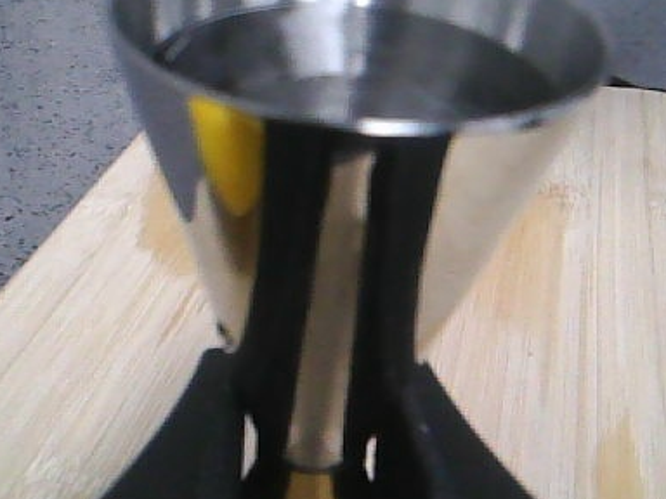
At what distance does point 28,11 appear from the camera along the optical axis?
411 mm

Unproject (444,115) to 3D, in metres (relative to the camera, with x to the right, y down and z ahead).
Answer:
(0.013, -0.015, 0.097)

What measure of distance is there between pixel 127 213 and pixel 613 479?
0.158 metres

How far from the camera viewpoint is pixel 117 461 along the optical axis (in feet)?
0.666

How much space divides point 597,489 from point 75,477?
12.1cm

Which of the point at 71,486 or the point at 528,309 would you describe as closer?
the point at 71,486

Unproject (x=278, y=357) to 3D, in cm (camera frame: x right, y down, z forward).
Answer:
(-0.5, 1.1, 8.6)

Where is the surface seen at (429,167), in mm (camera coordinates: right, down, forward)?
(7, -6, 64)

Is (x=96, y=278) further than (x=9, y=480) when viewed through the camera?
Yes

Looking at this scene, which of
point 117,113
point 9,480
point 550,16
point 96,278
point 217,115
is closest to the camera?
point 217,115

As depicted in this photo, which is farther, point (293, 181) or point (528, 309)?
point (528, 309)

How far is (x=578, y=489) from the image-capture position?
20.9cm

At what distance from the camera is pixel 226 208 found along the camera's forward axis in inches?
2.82

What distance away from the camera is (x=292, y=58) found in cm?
9.8

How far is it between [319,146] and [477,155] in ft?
0.040

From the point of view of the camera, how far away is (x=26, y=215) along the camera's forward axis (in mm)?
294

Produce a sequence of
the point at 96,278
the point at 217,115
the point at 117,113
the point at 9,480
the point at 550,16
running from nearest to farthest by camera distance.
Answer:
the point at 217,115
the point at 550,16
the point at 9,480
the point at 96,278
the point at 117,113

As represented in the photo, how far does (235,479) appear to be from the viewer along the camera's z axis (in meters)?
0.088

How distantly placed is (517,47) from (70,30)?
34.7 centimetres

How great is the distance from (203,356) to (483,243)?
46 millimetres

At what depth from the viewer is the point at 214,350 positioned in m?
0.110

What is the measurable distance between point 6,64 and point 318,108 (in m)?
0.313

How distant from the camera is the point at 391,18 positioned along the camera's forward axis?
101mm
